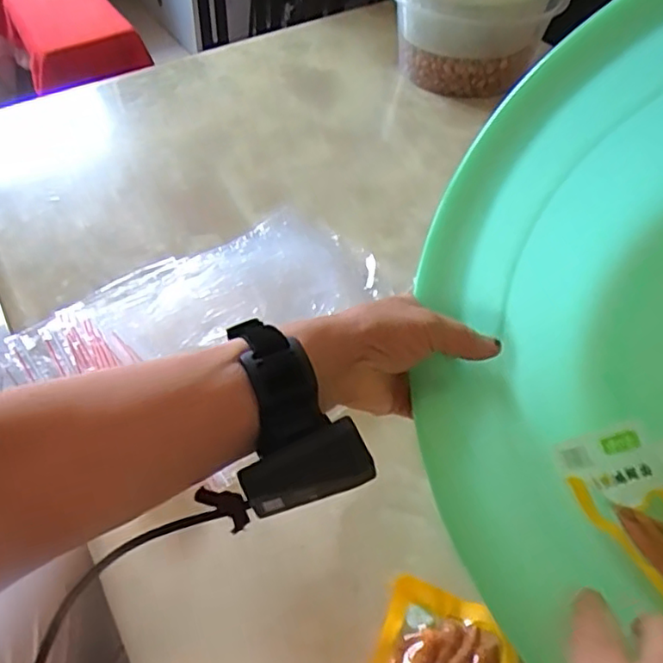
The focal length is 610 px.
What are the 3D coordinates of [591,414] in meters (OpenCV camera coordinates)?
(0.202, 0.063, 0.522)

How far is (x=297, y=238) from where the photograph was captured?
64.9cm

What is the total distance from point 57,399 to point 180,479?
0.079 m

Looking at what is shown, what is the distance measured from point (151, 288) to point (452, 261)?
317 millimetres

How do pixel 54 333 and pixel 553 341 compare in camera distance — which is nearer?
pixel 553 341

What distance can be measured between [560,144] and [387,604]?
332 millimetres

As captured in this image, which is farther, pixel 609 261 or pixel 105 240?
pixel 105 240

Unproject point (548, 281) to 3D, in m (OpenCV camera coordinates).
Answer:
(0.160, -0.039, 0.477)

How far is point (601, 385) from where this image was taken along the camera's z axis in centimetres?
53.5

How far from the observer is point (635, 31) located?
0.383 m

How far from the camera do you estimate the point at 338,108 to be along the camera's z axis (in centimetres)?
87.3

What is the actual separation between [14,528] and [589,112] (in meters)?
0.420

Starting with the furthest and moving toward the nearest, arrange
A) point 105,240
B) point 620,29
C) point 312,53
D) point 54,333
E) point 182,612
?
point 312,53
point 105,240
point 54,333
point 182,612
point 620,29

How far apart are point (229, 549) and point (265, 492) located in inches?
5.28

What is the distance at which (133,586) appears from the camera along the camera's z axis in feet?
1.397

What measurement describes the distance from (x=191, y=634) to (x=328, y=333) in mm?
222

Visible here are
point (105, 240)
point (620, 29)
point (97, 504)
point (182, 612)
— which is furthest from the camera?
point (105, 240)

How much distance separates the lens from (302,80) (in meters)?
0.897

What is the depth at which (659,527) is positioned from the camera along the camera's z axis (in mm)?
471

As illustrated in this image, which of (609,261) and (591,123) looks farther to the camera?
(609,261)

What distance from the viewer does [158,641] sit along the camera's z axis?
414 millimetres

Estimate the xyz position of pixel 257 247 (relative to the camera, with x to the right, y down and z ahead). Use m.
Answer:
(-0.078, -0.088, 0.629)

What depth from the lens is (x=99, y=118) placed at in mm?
935
